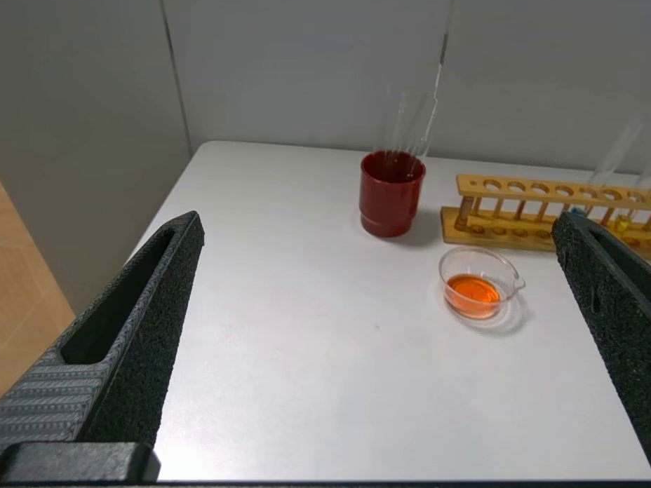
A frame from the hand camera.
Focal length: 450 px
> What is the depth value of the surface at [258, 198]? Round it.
65 cm
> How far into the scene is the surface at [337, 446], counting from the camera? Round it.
39 cm
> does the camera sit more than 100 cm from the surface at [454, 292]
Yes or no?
no
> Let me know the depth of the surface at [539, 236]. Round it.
58 cm
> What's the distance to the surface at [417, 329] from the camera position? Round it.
49 cm
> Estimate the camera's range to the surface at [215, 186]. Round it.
67 cm
